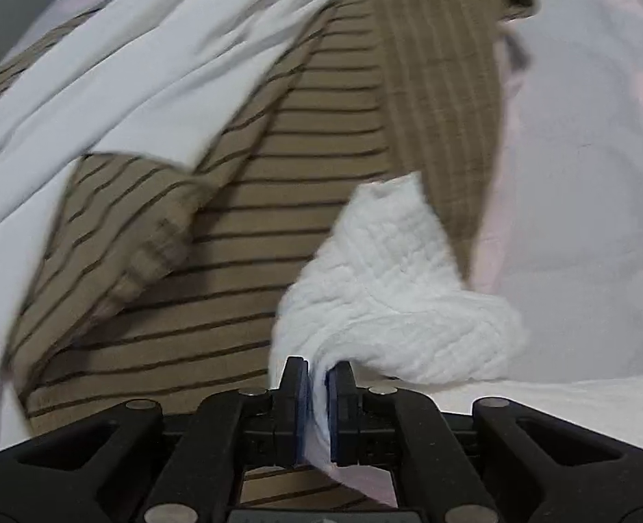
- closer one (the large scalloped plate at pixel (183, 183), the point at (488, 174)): No large scalloped plate in this image
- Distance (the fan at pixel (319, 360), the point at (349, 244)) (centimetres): Not in frame
- the point at (17, 386) depth estimate (centimetres): 15.9
- the smooth white garment at pixel (101, 83) z distance from camera (centimetres): 20.7
- distance from camera to the brown striped garment at pixel (250, 214) (centimetres): 20.6
